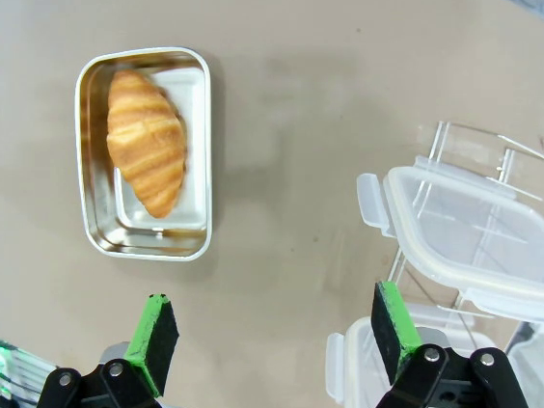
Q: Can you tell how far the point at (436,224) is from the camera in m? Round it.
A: 0.34m
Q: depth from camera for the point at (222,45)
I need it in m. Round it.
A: 0.32m
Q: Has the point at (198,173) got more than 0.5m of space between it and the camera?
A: No
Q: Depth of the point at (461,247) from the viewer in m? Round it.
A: 0.34m
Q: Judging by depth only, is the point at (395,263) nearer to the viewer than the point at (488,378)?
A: No
